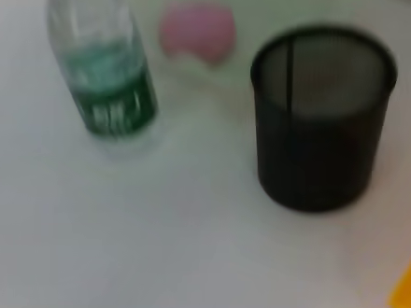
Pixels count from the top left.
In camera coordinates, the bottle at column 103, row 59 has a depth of 15 in.
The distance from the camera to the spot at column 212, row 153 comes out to 17 in.
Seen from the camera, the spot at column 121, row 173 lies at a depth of 17 in.
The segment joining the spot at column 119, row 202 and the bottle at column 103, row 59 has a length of 4 in.
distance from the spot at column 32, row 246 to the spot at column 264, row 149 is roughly 7 in
